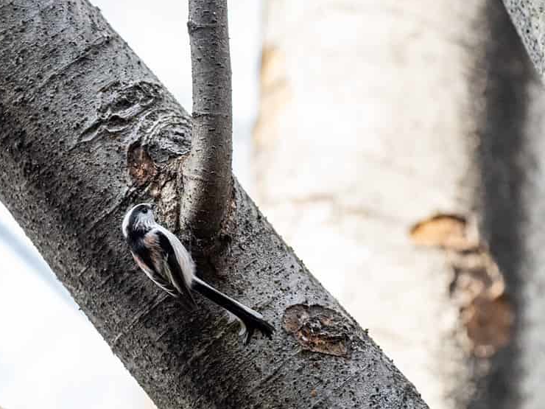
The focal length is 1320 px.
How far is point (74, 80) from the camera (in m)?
0.996
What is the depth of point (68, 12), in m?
1.016
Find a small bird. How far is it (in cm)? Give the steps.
Pixel: (178, 268)
Edges: (124, 220), (270, 336)
Size in the image = √((270 - 124)² + (336 - 220)²) = 186 px
Actual size ≈ 13.2 cm
Distance = focal length · actual size / size in the image = 1320 · 13.2 / 186 = 93.7 cm
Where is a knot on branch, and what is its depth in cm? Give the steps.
Pixel: (320, 329)
Edges: (283, 315), (351, 342)
Size in the image = √((351 - 283)² + (342 - 315)²) = 73 px
Actual size ≈ 5.3 cm
Distance = focal length · actual size / size in the image = 1320 · 5.3 / 73 = 95.8 cm
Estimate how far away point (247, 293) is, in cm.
95.2
